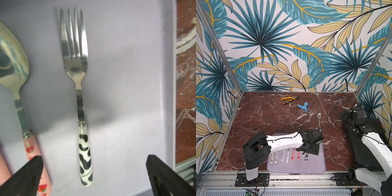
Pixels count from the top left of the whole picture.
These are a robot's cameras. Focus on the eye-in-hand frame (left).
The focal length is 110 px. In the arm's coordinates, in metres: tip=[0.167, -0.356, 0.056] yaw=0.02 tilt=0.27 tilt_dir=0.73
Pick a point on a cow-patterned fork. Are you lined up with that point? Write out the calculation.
Cow-patterned fork: at (80, 98)
Spot straight below the gripper: (88, 137)
Error right in the picture: about -0.008 m
Error up in the picture: about 0.040 m
Picture right, in the arm's axes = (cos(yaw), sin(yaw)) = (cos(0.02), sin(0.02)) = (1.000, 0.020)
Picture up, in the arm's axes = (-sin(yaw), cos(yaw)) = (-0.020, 1.000)
Move = error right * picture right + error up * picture up = -0.008 * (1.000, 0.020) + 0.040 * (-0.020, 1.000) = (-0.009, 0.040) m
Goal = tip + move = (0.167, -0.356) + (-0.009, 0.040) = (0.158, -0.316) m
Length of the move = sqrt((-0.009)^2 + 0.040^2) = 0.041 m
Lined up (within 0.02 m)? 0.041 >= 0.02, so no
